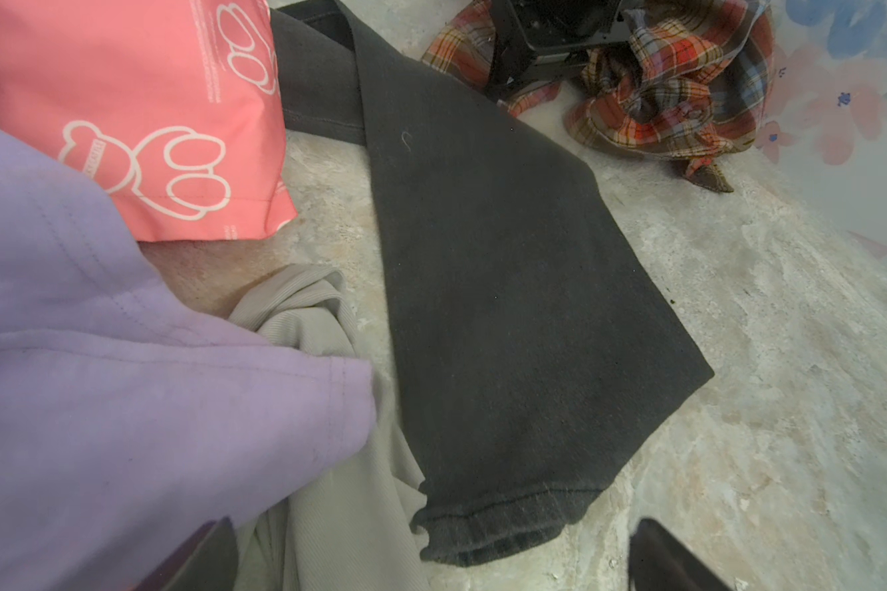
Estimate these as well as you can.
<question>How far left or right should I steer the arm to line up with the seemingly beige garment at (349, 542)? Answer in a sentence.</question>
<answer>It comes to 3.2 centimetres to the left.</answer>
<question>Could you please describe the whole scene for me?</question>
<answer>Several pieces of clothing or fabric lie on a mottled, stone-like surface, including dark, lavender, greyish-beige and plaid ones. A coral-pink item with white cartoon outlines is at the upper left, and a black object sits by the plaid fabric at the top. Dark gripper tips show at the bottom edge, and a pale surface with painted-looking flowers is at the upper right.</answer>
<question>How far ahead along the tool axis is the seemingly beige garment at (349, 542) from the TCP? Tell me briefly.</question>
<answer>5.9 centimetres more.</answer>
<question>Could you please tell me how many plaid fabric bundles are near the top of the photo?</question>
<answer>There is one plaid fabric bundle near the top.</answer>
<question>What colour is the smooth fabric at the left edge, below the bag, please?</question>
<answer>Light purple, or lavender.</answer>
